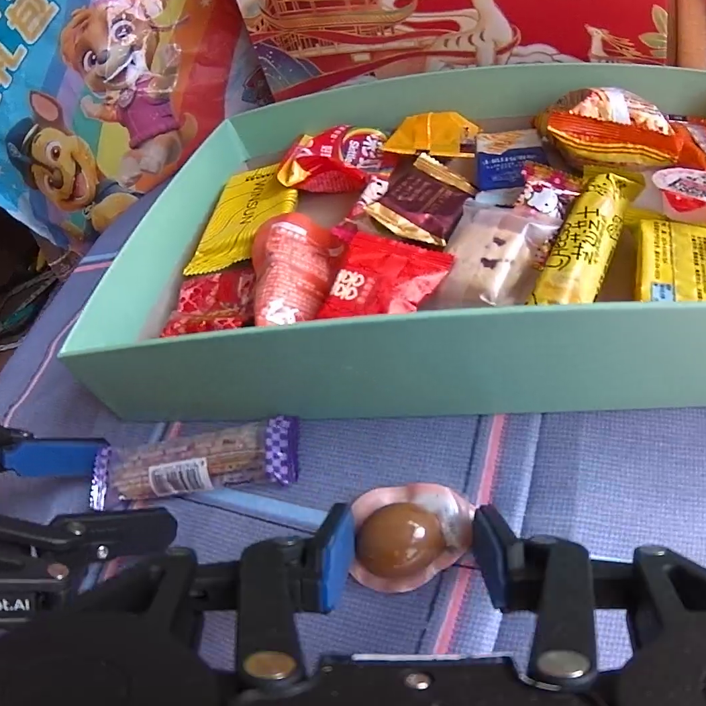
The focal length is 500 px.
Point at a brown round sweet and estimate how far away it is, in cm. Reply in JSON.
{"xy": [400, 538], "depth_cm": 13.3}
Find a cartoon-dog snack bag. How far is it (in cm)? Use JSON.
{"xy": [80, 75], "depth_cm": 32.1}
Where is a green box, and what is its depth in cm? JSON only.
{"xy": [617, 354], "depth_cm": 15.7}
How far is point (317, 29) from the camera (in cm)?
30.3
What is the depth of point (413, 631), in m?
0.155
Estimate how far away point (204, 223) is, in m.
0.305
